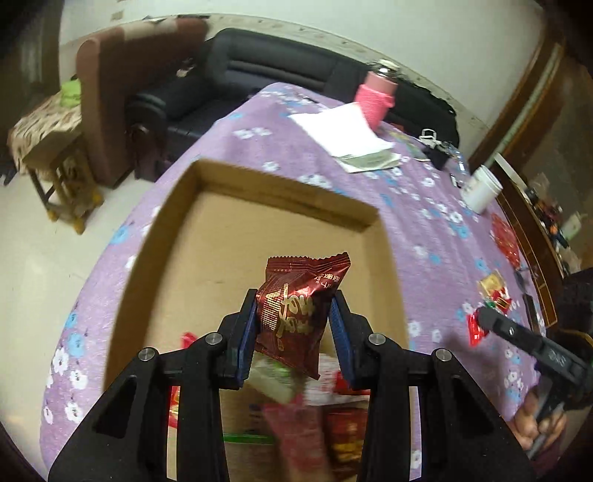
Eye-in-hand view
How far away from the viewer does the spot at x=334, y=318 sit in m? 0.099 metres
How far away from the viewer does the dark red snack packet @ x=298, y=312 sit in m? 0.099 metres
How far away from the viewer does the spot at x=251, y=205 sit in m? 0.229 metres
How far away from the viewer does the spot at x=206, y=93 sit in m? 1.080 metres
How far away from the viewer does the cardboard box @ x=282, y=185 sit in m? 0.220 metres
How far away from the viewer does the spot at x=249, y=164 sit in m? 0.273 metres
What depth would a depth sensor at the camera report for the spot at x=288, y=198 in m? 0.231 metres
